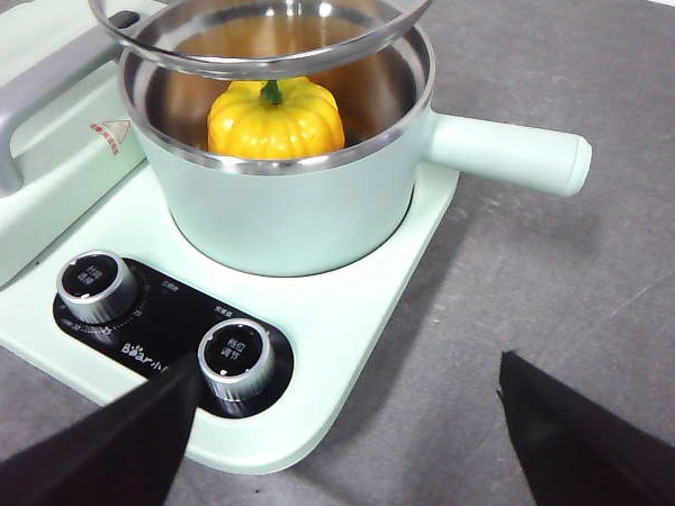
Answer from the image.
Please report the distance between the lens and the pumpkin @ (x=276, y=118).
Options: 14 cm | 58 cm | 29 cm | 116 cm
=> 29 cm
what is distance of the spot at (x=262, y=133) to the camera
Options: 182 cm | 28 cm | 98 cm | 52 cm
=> 28 cm
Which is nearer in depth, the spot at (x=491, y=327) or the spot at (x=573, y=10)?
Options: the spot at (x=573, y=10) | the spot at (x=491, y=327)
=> the spot at (x=491, y=327)
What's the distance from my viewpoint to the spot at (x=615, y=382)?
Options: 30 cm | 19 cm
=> 30 cm
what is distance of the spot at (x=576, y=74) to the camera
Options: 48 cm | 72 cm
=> 48 cm
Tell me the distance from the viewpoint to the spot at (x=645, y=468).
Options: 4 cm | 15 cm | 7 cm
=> 7 cm
